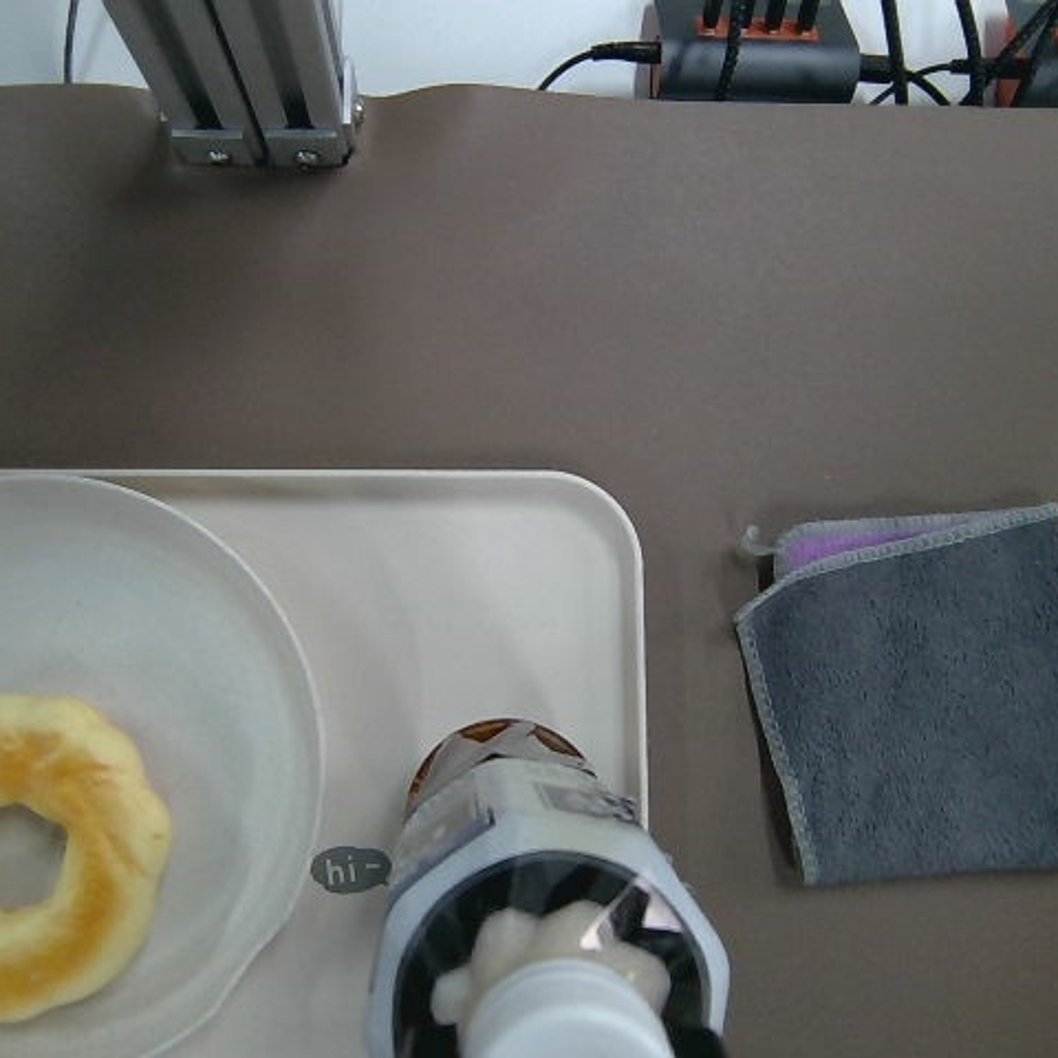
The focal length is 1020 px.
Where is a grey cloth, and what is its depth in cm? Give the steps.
Location: (929, 655)
Endpoints: (913, 519), (958, 871)
Span in the image = √((958 - 913)² + (871 - 519)²) = 355 px
Physical span ≈ 12.4 cm
Distance from the camera = focal length × physical span / span in the image = 1020 × 12.4 / 355 = 35.6 cm
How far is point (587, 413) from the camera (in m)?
0.38
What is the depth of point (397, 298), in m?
0.39
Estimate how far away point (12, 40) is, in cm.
50.2
